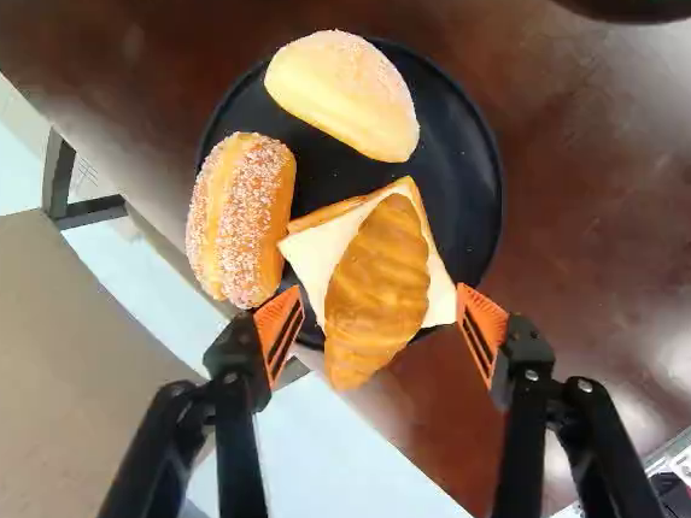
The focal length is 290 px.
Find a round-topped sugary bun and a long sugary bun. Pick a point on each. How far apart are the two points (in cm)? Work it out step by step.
Round-topped sugary bun: at (346, 92), depth ≈ 17.5 cm
Long sugary bun: at (238, 217), depth ≈ 19.5 cm
Gap across the image ≈ 10.6 cm
Depth gap = 19.5 − 17.5 = 2.0 cm
Distance = √(gap across the image² + depth gap²) = √(10.6² + 2.0²) = 10.8 cm
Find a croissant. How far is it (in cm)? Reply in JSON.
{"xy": [381, 272], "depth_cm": 17.2}
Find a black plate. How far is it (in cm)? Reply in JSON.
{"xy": [469, 205], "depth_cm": 22.8}
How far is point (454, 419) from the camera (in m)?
0.28
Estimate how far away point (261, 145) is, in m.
0.20
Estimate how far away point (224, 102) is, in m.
0.23
